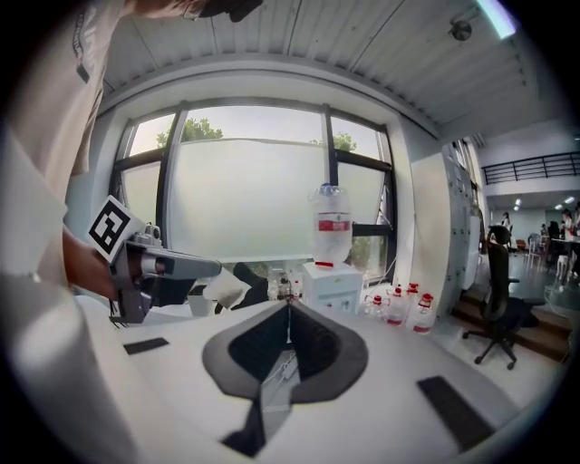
1. Tell me if the bottle at (x=329, y=200) would slide into a 9 centimetres opening without touching the sides.
No.
2. Checking: how far is the bottle at (x=329, y=200) from my camera right now? (in centimetres)
69.0 centimetres.
3. Measure the bottle at (x=329, y=200) for me, longest side. (in centimetres)
45.2 centimetres.
